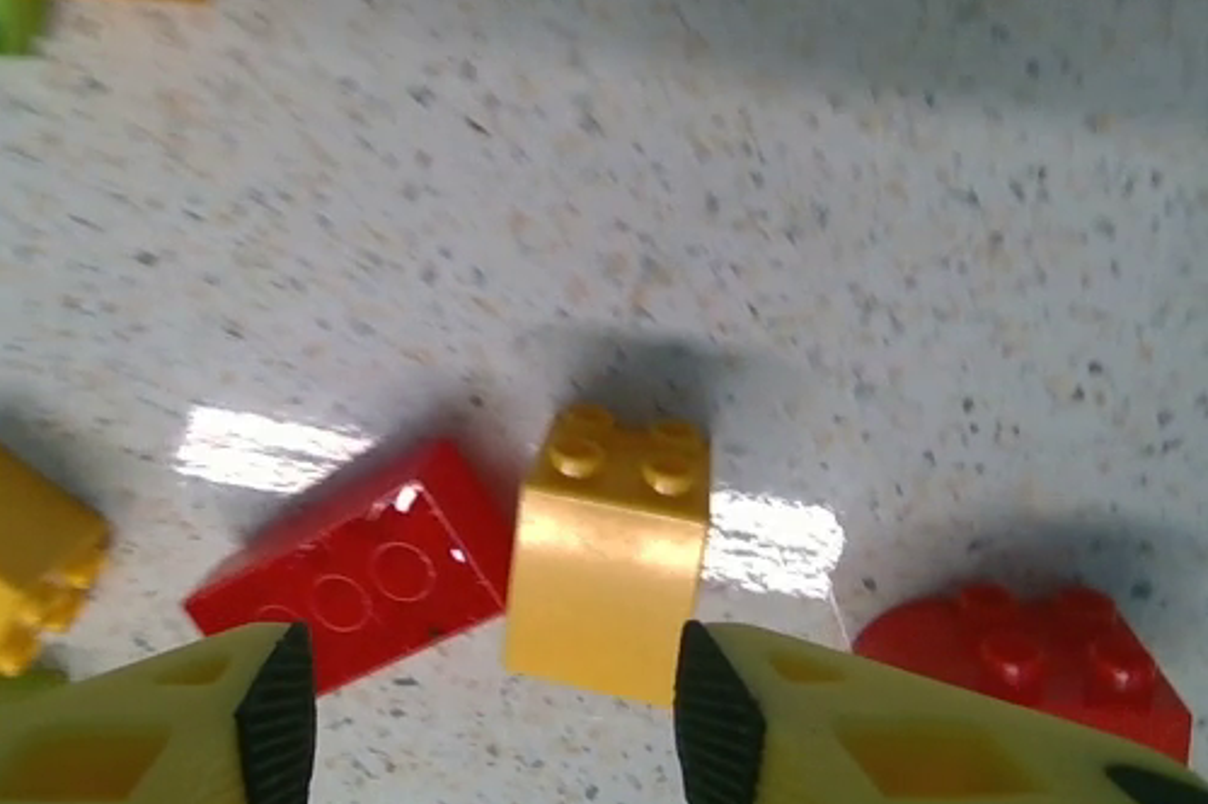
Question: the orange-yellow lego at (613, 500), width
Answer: 3.0 centimetres

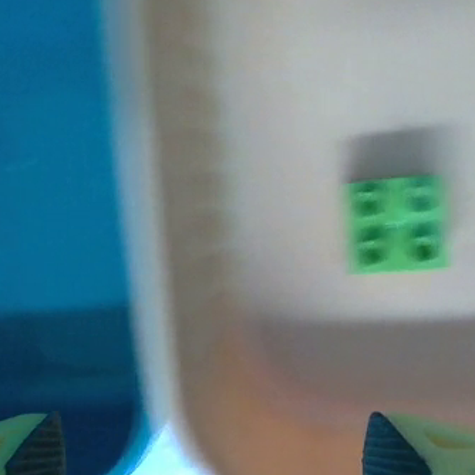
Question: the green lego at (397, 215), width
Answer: 3.1 centimetres

